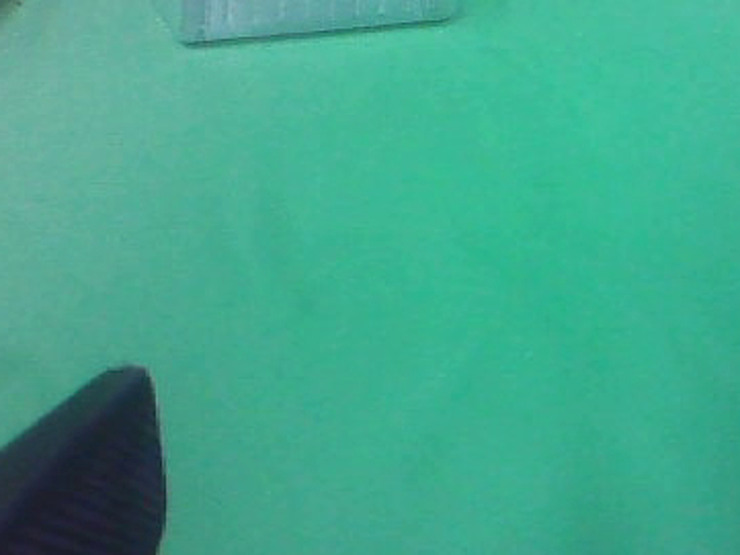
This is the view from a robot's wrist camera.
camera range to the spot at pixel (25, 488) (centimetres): 9.3
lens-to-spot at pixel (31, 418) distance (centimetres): 36.7
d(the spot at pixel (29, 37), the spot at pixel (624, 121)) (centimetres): 25.6
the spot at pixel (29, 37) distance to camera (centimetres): 45.0
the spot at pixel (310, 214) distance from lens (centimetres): 39.1
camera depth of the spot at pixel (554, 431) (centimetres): 34.0
